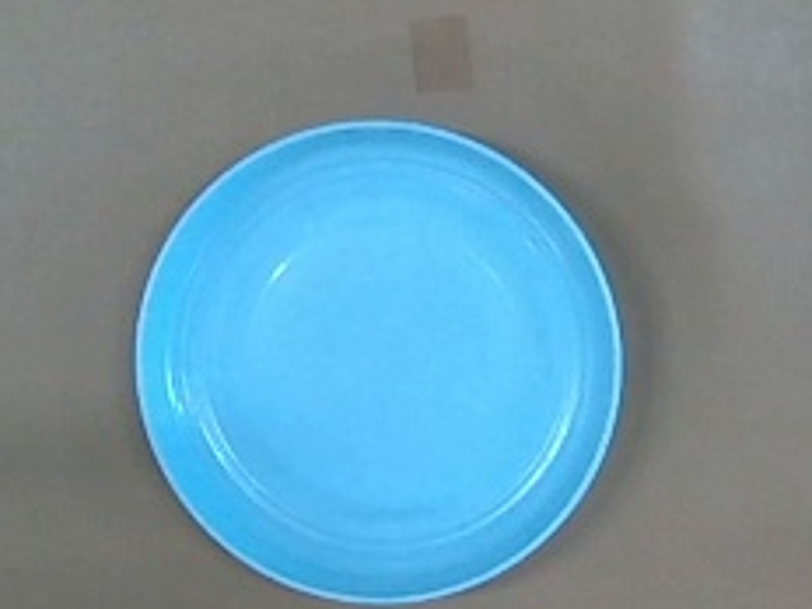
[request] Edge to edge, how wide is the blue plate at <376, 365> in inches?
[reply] The estimated width of the blue plate at <376, 365> is 8 inches.
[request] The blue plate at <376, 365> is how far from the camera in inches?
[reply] Measured from the camera, the blue plate at <376, 365> is 22 inches away.
